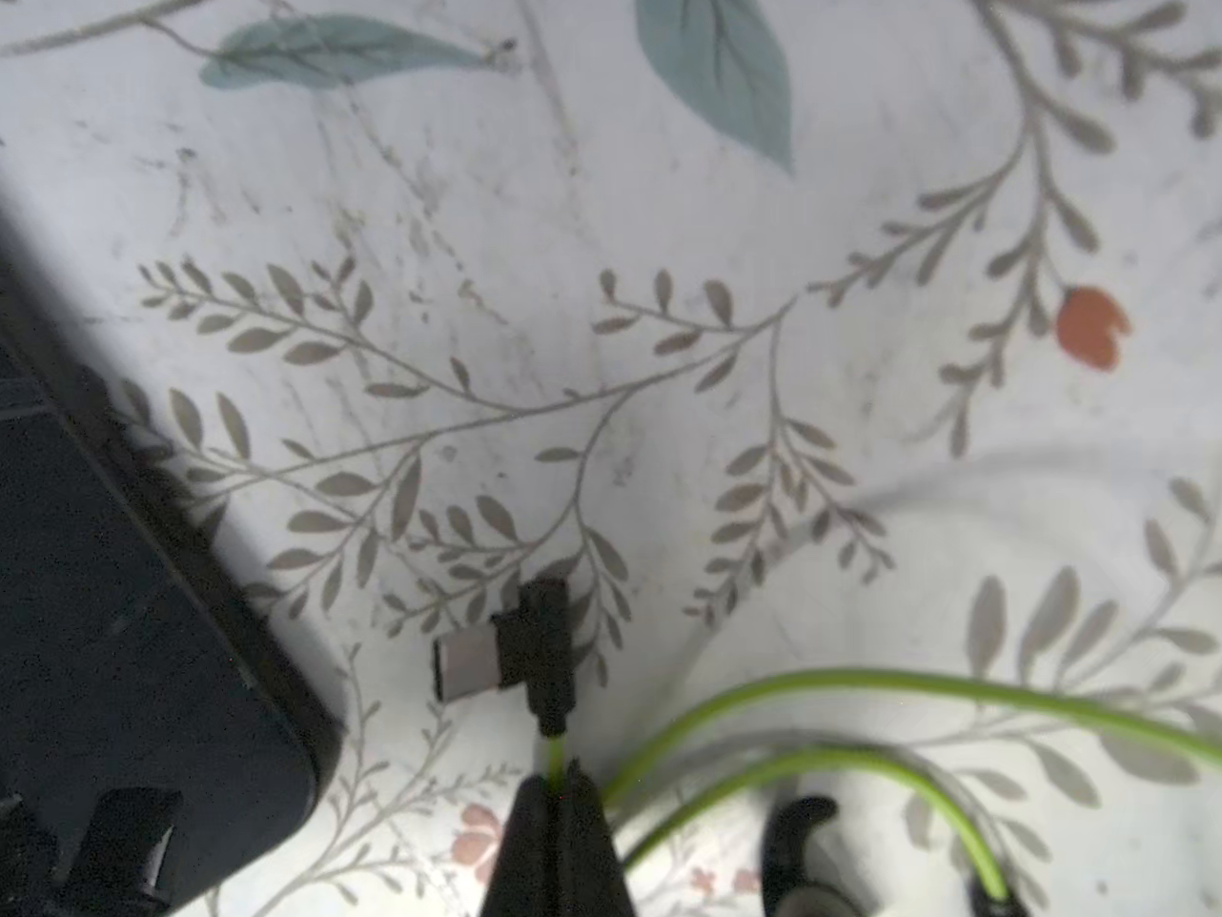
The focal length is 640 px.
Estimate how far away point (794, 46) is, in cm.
8.1
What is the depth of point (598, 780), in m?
0.10
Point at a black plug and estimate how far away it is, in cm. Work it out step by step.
Location: (513, 649)
Edge pixels: (433, 664), (572, 657)
Apparent span = sqrt((572 - 433)**2 + (664 - 657)**2) = 139 px
Actual span ~ 2.0 cm
Distance = focal length * actual span / apparent span = 640 * 2.0 / 139 = 9.2 cm
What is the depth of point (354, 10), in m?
0.09
